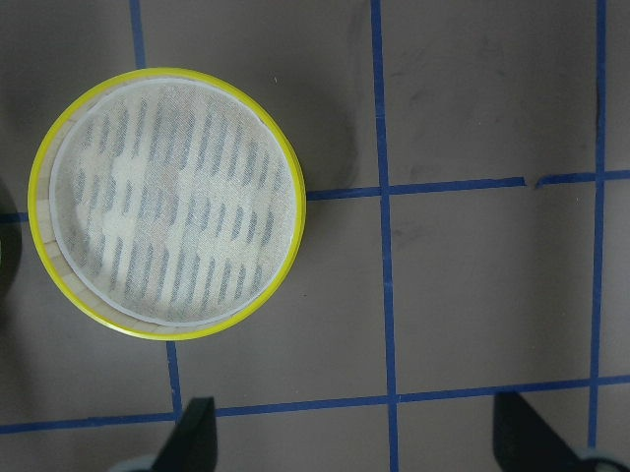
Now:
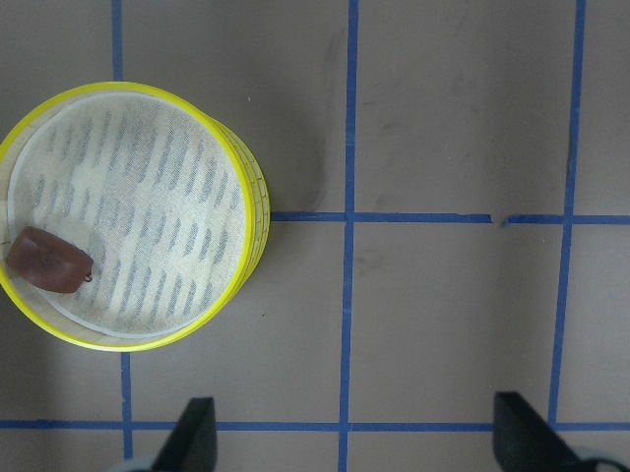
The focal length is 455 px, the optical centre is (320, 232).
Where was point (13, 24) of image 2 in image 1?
[28, 19]
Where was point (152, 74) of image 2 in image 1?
[175, 61]
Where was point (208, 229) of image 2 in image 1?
[253, 212]
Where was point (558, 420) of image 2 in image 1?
[601, 375]
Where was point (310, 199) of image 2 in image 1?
[344, 175]
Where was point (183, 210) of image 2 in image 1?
[227, 195]
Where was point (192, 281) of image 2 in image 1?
[241, 265]
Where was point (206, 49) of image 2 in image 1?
[228, 31]
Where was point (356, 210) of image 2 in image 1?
[391, 183]
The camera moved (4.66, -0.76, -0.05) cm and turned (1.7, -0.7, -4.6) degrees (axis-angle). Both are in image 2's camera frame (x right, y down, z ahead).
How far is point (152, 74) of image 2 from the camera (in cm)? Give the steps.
Match in image 1: (175, 61)
Lens distortion: small
Corrected for the turn = (175, 61) rotated by (-1.7, 0.7, 4.6) degrees = (196, 66)
Disparity in x = 196 - 152 = 44 px
Pixels from centre = 196 - 320 = -124 px
Depth = (focal length * move right - pixels from centre * move ahead) / disparity = (455 * 4.66 - (-124) * (-0.05)) / 44 = (2120.3 - 6.2) / 44 = 2114.1 / 44 = 48.0 cm
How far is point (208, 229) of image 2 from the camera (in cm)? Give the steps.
Match in image 1: (253, 212)
Lens distortion: small
Corrected for the turn = (253, 212) rotated by (-1.7, 0.7, 4.6) degrees = (260, 220)
Disparity in x = 260 - 208 = 52 px
Pixels from centre = 260 - 320 = -60 px
Depth = (focal length * move right - pixels from centre * move ahead) / disparity = (455 * 4.66 - (-60) * (-0.05)) / 52 = (2120.3 - 3) / 52 = 2117.3 / 52 = 40.7 cm
